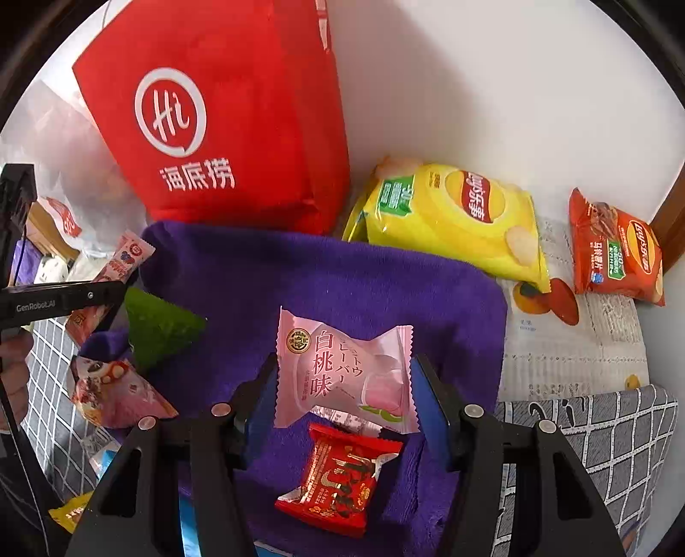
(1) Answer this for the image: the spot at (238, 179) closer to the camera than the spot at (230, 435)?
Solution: nope
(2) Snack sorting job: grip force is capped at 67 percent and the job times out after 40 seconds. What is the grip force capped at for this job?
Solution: The grip force is capped at 67 percent.
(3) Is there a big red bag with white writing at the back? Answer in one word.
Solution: Yes
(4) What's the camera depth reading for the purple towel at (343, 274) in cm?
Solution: Approximately 20 cm.
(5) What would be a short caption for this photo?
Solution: Gripper holding a pink snack pack
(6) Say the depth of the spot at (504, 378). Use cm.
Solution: About 16 cm from the camera.
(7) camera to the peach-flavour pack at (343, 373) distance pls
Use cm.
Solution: Its depth is about 10 cm.
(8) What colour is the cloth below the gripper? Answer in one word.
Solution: Purple
